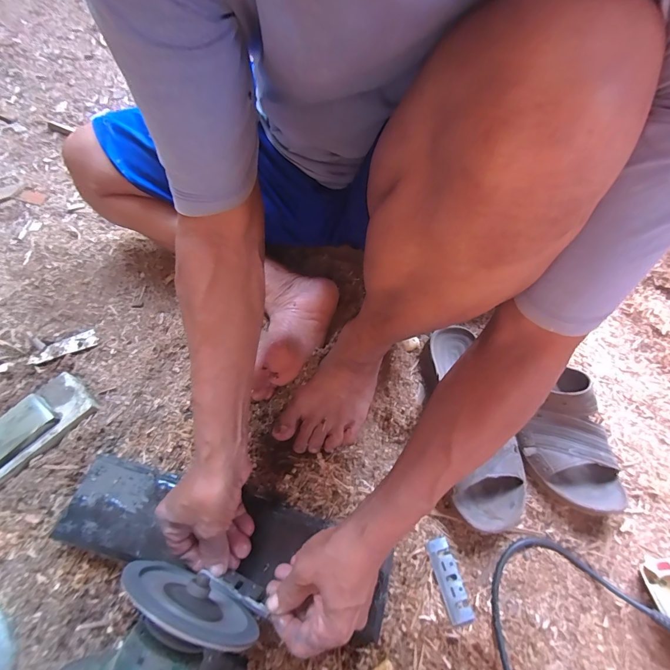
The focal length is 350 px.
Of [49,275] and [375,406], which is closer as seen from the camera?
[375,406]

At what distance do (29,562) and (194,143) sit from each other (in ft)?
1.695

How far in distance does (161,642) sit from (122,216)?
20.45 inches

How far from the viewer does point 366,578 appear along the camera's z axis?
309 millimetres

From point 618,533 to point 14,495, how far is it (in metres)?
0.774

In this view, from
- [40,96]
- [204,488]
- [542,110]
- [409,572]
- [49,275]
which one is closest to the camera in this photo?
[542,110]

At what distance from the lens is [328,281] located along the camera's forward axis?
551 mm

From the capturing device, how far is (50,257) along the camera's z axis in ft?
2.066

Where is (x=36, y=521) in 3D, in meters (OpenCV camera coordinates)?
(-0.373, 0.232, 0.434)

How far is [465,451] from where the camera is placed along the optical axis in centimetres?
30.7

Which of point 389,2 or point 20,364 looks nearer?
point 389,2

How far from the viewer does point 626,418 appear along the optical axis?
1.729 ft

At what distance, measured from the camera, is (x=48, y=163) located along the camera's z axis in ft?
2.415

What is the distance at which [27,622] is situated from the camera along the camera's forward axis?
1.277ft

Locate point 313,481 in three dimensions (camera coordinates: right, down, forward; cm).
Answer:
(-2.8, 19.0, 45.2)

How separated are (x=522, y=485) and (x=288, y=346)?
0.357 m

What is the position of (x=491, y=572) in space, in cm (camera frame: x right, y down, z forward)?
(18.8, 28.6, 41.9)

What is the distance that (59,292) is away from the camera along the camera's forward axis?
59.7 cm

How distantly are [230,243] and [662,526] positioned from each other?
0.641m

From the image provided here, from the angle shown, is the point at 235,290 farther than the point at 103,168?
No

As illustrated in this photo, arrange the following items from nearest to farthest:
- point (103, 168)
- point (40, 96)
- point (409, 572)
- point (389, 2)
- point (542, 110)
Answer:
point (542, 110)
point (389, 2)
point (409, 572)
point (103, 168)
point (40, 96)

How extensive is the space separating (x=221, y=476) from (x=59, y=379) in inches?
13.26

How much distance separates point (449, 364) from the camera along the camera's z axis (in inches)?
21.41
